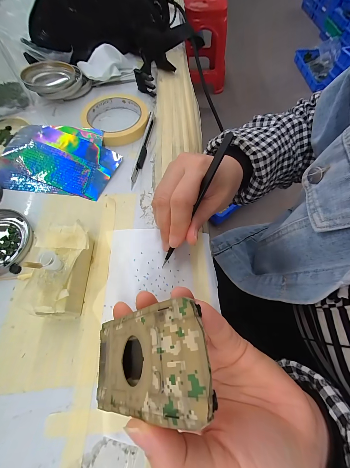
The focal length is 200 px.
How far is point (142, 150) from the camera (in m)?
0.272
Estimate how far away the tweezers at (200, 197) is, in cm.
17.7
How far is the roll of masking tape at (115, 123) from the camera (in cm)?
29.6
